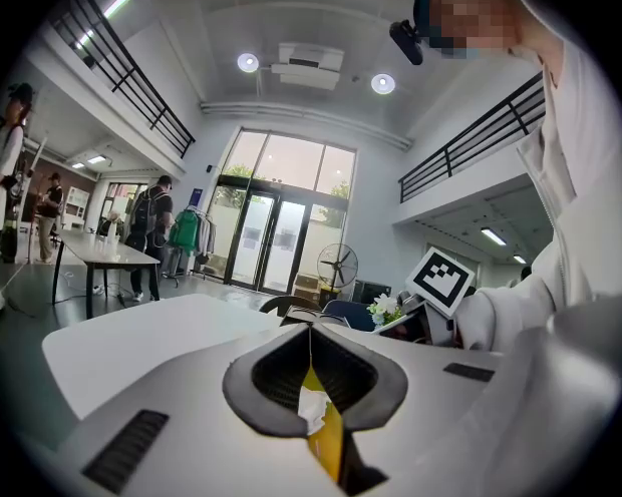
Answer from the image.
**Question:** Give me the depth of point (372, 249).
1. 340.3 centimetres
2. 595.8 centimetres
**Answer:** 1

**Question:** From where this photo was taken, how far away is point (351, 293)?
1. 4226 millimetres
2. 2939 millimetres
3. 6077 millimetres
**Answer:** 2

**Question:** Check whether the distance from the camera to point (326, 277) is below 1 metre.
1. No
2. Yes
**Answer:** 1

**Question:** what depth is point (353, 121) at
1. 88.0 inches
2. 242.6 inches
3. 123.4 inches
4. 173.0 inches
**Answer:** 3

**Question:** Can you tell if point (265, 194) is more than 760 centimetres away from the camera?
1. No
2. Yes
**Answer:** 1

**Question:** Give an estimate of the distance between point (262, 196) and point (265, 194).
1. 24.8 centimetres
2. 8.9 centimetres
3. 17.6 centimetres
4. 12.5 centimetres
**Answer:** 2

